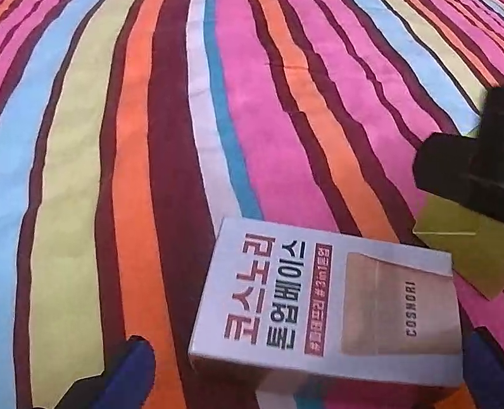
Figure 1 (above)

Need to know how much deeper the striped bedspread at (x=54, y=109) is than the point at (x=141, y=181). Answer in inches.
1.1 in.
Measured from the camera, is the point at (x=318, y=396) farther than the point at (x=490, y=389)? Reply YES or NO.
YES.
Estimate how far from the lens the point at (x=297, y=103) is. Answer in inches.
8.2 in.
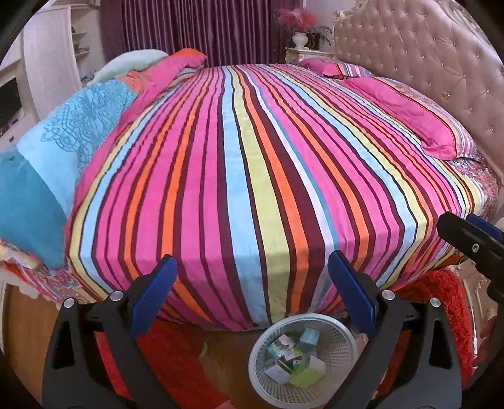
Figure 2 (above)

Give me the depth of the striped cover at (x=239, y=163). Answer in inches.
12.8 in.
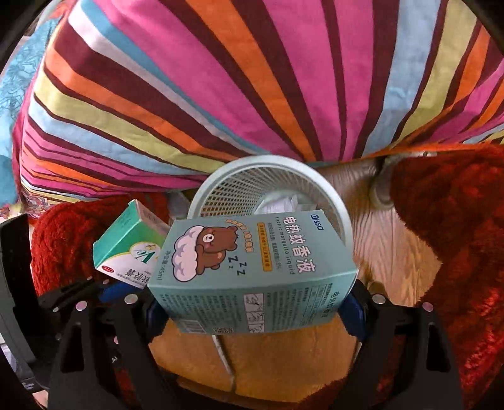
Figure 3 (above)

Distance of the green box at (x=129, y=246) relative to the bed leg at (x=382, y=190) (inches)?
16.8 in.
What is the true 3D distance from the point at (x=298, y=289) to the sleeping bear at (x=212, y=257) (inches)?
1.4 in.
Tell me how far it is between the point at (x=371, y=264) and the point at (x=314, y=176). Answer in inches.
13.3 in.
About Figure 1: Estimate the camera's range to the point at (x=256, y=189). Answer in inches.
6.5 in.
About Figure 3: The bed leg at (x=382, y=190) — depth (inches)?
13.5 in.
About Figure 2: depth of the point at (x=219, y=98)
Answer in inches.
22.6 in.
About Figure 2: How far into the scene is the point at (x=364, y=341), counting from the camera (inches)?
18.4 in.
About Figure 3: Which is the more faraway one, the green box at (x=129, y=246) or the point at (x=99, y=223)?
The point at (x=99, y=223).
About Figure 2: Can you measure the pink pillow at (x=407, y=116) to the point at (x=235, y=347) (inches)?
39.5 in.
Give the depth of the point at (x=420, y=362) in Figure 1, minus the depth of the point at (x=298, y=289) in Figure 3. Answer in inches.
1.1 in.
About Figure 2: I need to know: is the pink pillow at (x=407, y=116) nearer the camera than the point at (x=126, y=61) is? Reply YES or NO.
YES.
